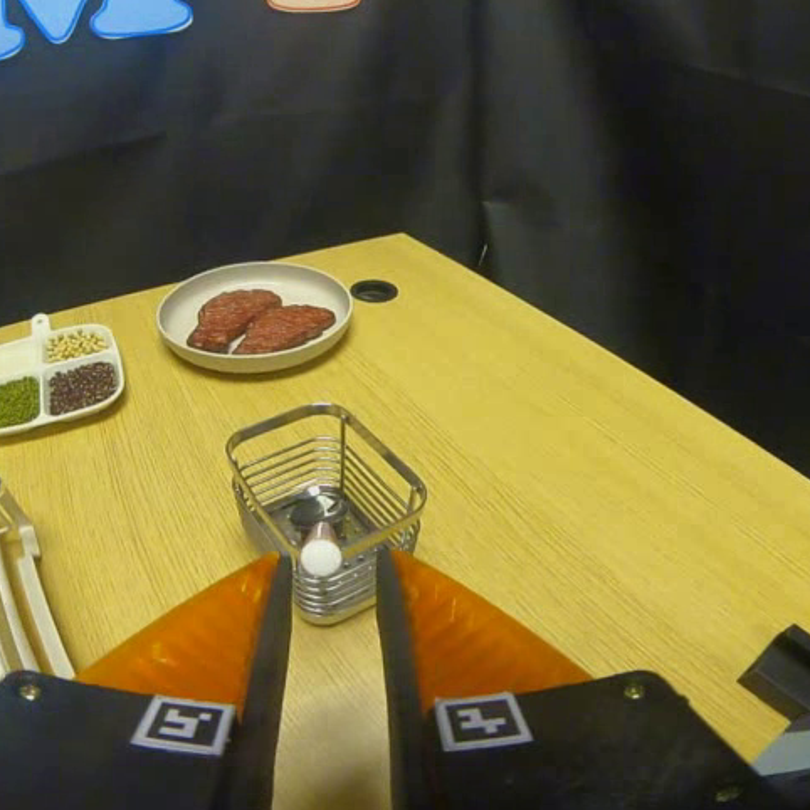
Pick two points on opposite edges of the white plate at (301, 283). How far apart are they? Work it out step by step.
Actual span: about 19.2 cm
Edges: (157, 317), (350, 317)
Apparent span = 350 - 157 = 193 px
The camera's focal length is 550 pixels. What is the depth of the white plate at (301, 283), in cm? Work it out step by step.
Depth = focal length * actual span / apparent span = 550 * 19.2 / 193 = 54.7 cm
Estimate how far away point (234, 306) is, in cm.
54.2
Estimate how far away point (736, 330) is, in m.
0.68
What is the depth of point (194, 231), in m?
0.79
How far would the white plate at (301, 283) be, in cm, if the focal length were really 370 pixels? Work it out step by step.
Depth = focal length * actual span / apparent span = 370 * 19.2 / 193 = 36.8 cm
